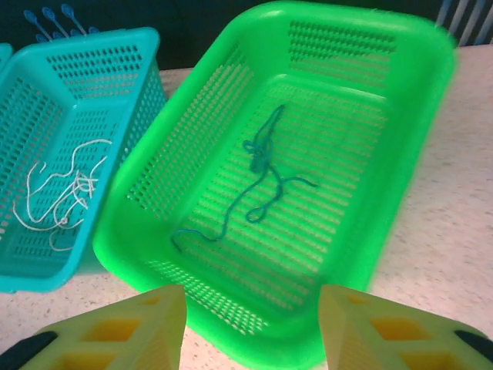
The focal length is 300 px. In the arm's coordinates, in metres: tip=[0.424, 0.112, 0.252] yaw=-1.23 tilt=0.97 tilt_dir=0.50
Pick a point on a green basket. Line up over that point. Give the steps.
Green basket: at (358, 77)
Going straight down, the gripper lands at: (298, 329)
Offset right in the image ≈ 0.099 m
Offset up in the image ≈ 0.298 m
Image right, in the arm's axes = (cos(yaw), sin(yaw)) = (cos(-1.23), sin(-1.23)) = (0.334, -0.942)
Image up, in the arm's axes = (-sin(yaw), cos(yaw)) = (0.942, 0.334)
Move = offset right × image right + offset up × image up = 0.099 × (0.334, -0.942) + 0.298 × (0.942, 0.334) = (0.314, 0.006) m
Goal = tip + move = (0.424, 0.112) + (0.314, 0.006) = (0.738, 0.118) m
Distance to move = √(0.314² + 0.006²) = 0.314 m
Lined up already (within 0.02 m)? 0.314 ≥ 0.02, so no
